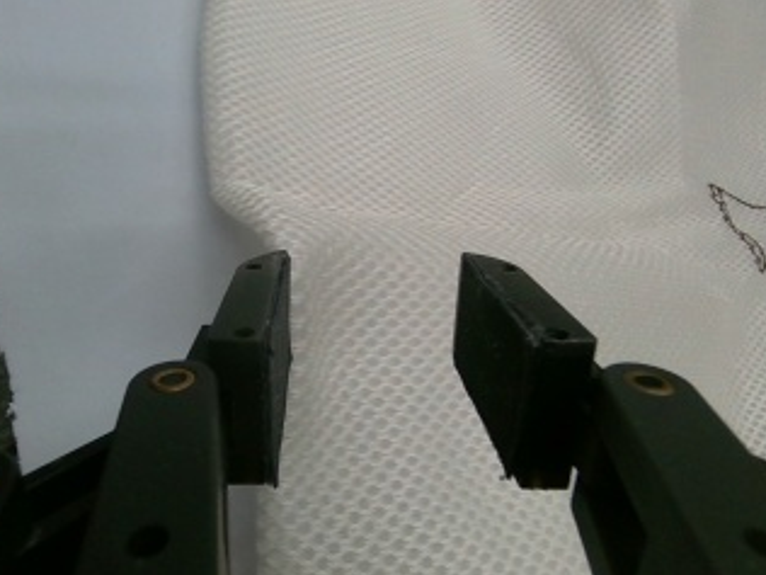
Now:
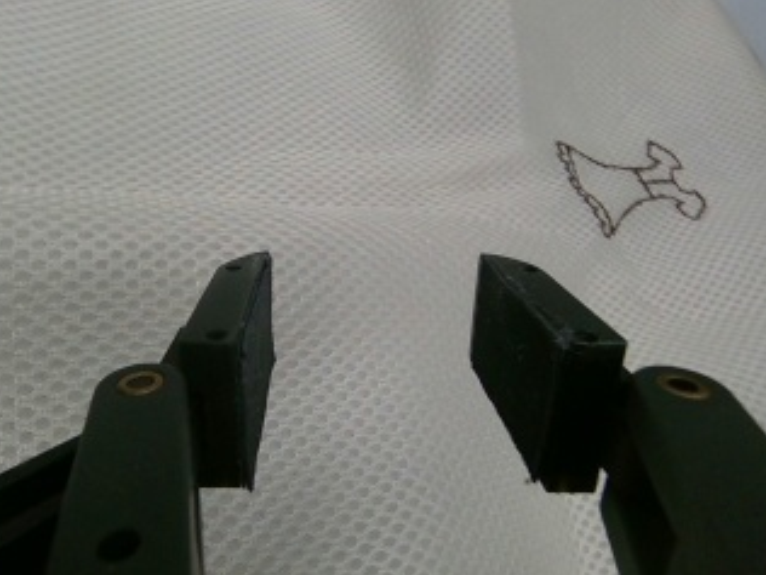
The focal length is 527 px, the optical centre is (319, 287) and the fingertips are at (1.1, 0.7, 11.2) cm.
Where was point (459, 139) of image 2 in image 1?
[632, 180]
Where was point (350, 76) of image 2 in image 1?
[542, 122]
